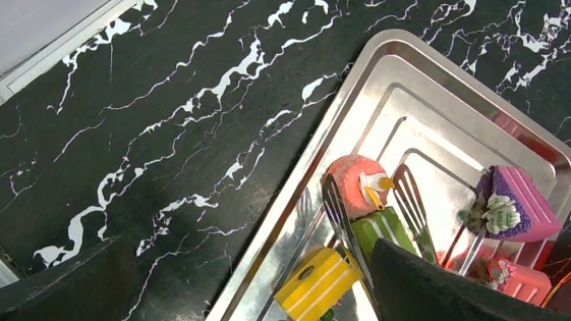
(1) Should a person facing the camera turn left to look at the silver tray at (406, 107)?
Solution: yes
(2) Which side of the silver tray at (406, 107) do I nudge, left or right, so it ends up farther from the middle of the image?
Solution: left
